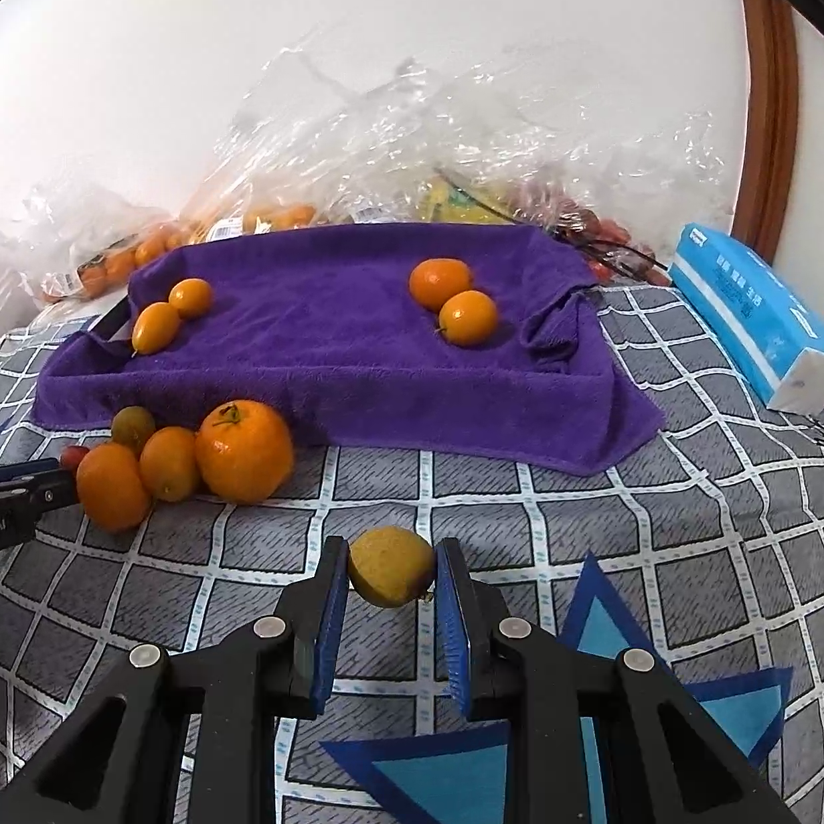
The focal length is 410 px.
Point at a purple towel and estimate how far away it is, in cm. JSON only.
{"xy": [315, 326], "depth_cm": 25.7}
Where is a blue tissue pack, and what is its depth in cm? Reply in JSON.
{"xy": [727, 296], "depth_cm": 20.3}
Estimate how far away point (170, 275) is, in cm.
31.0
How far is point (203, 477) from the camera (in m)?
0.163
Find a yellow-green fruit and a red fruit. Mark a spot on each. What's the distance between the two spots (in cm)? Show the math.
Yellow-green fruit: at (393, 564), depth ~ 10.8 cm
Red fruit: at (73, 452), depth ~ 17.4 cm
Offset across the image ~ 17.3 cm
Depth offset = 17.4 - 10.8 = 6.6 cm
Distance = sqrt(offset across the image**2 + depth offset**2) = sqrt(17.3**2 + 6.6**2) = 18.5 cm
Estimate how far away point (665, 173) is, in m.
0.283
